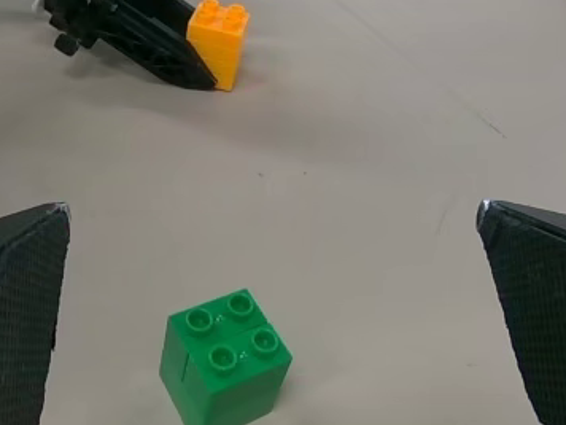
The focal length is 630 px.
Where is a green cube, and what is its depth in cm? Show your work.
Pixel: (224, 365)
Opposite edges: (196, 306), (252, 419)
Span in the image = √((252 − 196)² + (419 − 306)²) = 126 px
True span ≈ 4.3 cm
Depth = focal length × true span / span in the image = 630 × 4.3 / 126 = 21.5 cm
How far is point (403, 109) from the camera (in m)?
0.375
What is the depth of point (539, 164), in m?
0.351
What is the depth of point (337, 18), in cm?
45.0
